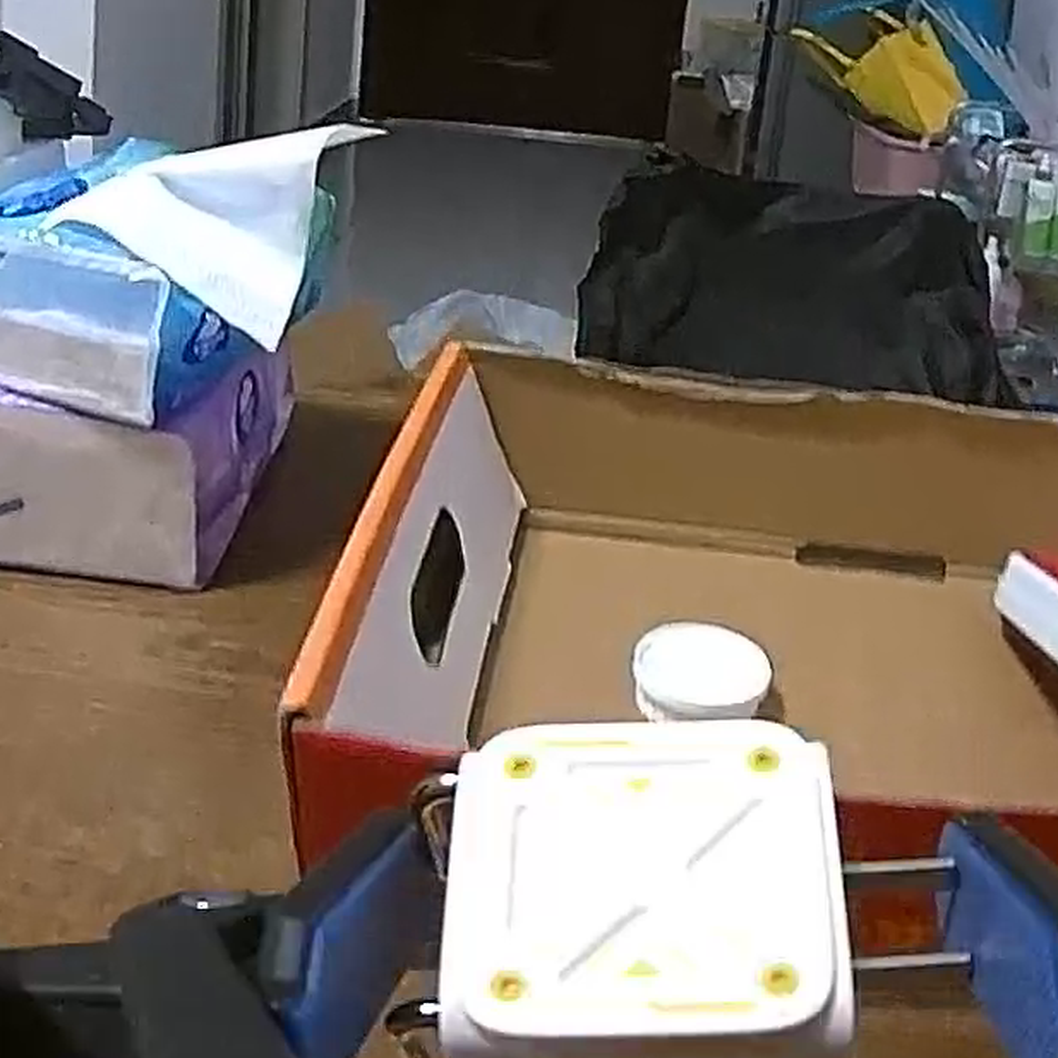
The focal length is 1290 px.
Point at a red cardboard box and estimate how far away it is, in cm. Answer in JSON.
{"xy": [547, 513], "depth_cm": 47.2}
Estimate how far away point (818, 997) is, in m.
0.114
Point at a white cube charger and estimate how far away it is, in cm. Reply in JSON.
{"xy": [643, 938], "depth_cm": 11.9}
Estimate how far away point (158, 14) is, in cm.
262.4
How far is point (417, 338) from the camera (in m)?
2.139
